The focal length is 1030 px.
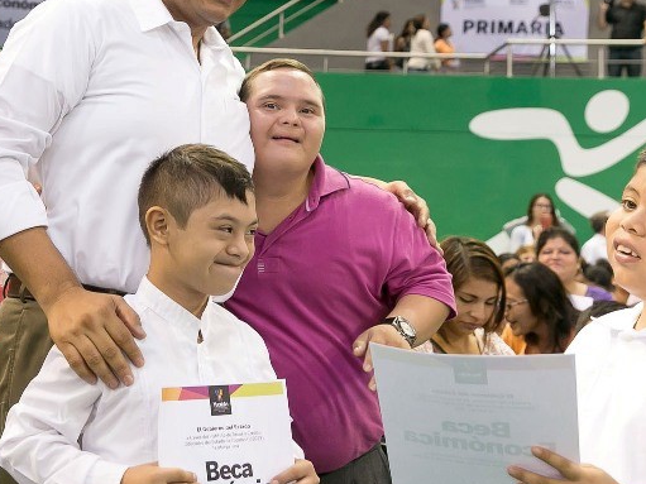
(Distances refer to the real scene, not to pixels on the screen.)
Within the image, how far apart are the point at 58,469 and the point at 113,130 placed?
1.96 ft

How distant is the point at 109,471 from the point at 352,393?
21.9 inches

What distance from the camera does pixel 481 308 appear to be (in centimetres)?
356

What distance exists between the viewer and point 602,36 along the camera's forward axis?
468 inches

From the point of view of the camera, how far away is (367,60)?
39.1 feet

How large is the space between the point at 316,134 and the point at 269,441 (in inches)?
24.8

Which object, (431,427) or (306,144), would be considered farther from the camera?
(306,144)

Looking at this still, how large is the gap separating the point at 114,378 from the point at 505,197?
388 inches

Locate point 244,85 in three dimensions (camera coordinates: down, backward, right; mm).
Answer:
(-315, -2072, -158)

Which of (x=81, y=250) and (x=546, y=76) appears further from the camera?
(x=546, y=76)

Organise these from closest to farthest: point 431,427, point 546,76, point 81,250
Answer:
point 431,427
point 81,250
point 546,76

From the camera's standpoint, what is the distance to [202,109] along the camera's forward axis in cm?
191

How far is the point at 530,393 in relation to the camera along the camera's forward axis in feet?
4.38

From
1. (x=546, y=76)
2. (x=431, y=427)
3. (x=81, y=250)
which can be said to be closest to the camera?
(x=431, y=427)

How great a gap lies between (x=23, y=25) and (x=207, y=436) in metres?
0.82

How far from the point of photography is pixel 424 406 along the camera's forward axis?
145 centimetres

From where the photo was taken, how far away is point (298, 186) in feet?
6.61

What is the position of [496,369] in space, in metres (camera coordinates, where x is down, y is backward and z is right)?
(0.16, -1.35, 0.22)

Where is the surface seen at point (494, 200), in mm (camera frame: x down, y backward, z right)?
(-448, -11212, 1838)

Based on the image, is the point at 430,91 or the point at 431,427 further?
the point at 430,91

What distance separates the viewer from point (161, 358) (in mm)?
1695

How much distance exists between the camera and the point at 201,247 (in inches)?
66.3

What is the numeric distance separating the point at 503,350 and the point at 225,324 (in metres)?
2.02
